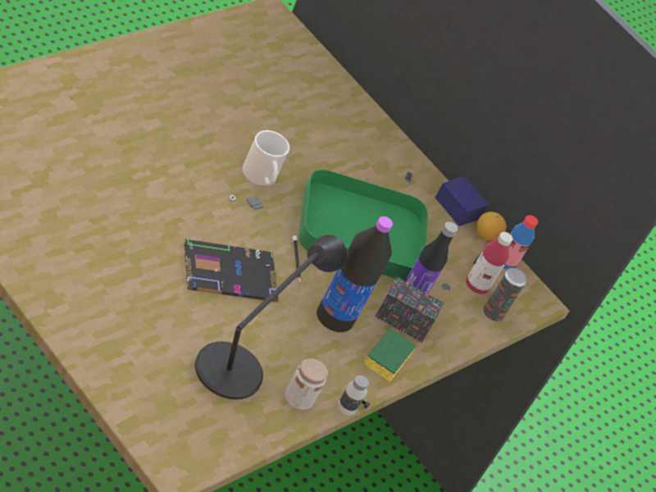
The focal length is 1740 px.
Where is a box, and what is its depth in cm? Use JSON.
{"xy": [409, 309], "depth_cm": 380.5}
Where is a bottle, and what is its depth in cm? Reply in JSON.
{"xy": [432, 260], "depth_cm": 382.6}
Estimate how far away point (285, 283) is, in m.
3.507
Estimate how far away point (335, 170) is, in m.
4.139
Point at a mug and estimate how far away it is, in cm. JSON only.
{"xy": [266, 157], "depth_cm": 395.7}
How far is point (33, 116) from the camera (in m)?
3.916
